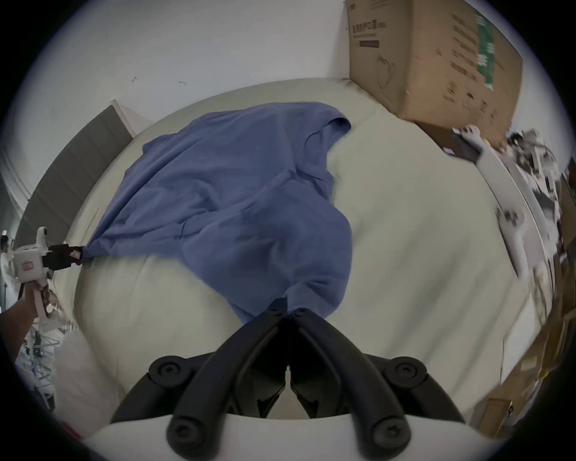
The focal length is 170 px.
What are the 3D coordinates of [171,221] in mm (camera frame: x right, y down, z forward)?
(-159, -13, 199)

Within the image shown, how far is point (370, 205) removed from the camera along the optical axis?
18.5 cm

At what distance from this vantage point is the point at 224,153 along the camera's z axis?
22.3 centimetres

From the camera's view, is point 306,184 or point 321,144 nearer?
point 306,184

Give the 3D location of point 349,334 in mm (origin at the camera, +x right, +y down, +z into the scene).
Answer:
(52, 88, 122)

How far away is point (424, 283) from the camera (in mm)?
131

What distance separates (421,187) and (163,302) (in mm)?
372

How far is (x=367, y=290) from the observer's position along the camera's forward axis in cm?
13.9

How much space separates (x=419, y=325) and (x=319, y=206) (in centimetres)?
15.8

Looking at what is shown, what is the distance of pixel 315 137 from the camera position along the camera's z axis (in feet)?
0.77

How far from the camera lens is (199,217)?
0.19 m

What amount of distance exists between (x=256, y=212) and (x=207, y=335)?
13.8 cm

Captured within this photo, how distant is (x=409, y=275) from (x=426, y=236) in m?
0.06

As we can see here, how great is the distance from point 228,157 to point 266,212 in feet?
0.37

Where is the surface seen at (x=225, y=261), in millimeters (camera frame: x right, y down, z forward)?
(-62, 30, 160)

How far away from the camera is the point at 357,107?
1.157ft

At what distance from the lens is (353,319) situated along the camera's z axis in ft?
0.42

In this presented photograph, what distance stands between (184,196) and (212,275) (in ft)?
0.43

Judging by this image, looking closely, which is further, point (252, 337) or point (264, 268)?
point (264, 268)

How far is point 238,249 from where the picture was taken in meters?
0.16

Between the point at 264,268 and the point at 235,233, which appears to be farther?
the point at 235,233

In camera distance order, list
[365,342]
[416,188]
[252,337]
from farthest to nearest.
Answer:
[416,188], [365,342], [252,337]

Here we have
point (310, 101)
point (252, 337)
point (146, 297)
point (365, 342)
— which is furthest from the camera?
point (310, 101)
